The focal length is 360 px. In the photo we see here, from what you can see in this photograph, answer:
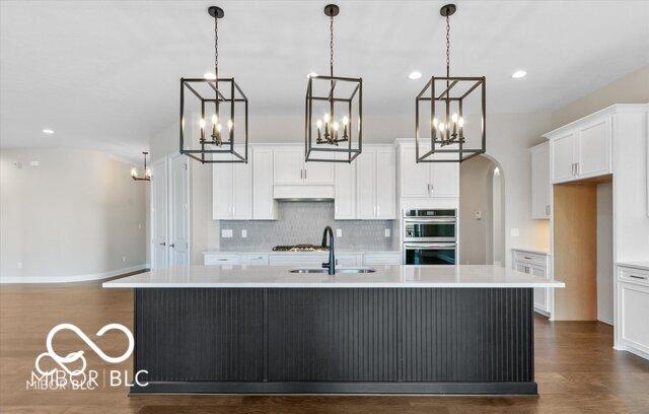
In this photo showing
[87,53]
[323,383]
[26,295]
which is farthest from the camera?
[26,295]

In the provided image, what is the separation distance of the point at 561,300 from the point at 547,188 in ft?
4.99

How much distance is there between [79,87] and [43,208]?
188 inches

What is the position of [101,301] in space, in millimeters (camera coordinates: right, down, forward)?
(-3657, 1558, 5984)

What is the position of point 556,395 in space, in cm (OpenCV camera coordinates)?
(174, 142, 274)

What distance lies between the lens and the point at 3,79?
4215 millimetres

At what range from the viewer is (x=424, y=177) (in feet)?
16.8

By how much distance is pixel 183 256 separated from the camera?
19.3ft

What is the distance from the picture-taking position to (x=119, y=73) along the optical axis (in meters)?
4.08

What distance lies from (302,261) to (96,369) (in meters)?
2.63

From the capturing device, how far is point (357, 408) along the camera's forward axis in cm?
253

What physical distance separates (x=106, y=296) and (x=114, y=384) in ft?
13.2

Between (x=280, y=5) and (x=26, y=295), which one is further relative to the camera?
(x=26, y=295)

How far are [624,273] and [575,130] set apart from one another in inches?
66.7

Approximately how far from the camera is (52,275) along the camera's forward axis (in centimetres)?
786

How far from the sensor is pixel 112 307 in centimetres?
555

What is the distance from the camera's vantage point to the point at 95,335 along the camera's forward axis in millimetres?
4254

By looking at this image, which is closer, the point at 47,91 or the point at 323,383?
the point at 323,383

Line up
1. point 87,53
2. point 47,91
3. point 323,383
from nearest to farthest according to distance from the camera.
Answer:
point 323,383 < point 87,53 < point 47,91

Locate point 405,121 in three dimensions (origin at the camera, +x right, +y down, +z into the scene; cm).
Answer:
(126, -134, 570)

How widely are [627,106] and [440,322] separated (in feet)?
10.1

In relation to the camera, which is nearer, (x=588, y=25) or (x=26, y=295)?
(x=588, y=25)

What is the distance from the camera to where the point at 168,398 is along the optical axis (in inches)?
106
